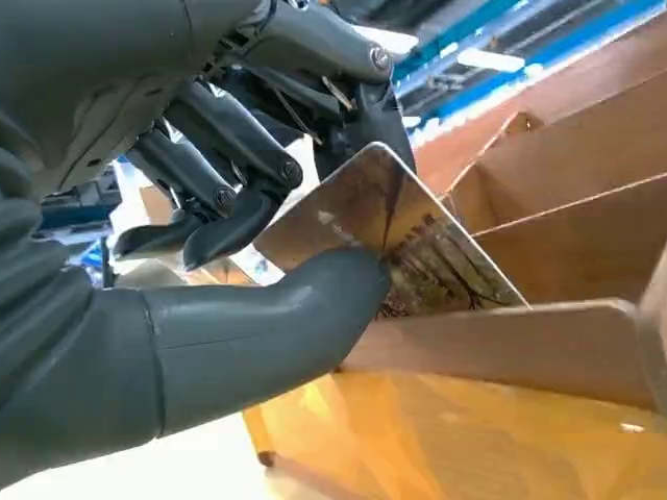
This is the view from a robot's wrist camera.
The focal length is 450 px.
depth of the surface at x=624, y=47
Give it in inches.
The depth is 7.1 in.

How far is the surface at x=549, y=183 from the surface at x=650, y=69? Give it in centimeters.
Around 6.4 cm.

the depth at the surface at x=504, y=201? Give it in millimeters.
The camera is 196 mm from the surface at x=504, y=201.

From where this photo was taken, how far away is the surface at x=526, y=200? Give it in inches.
I'd say 7.4 in.

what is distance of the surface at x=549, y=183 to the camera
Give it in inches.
7.0 in from the camera.

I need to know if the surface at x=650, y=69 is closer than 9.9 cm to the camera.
no

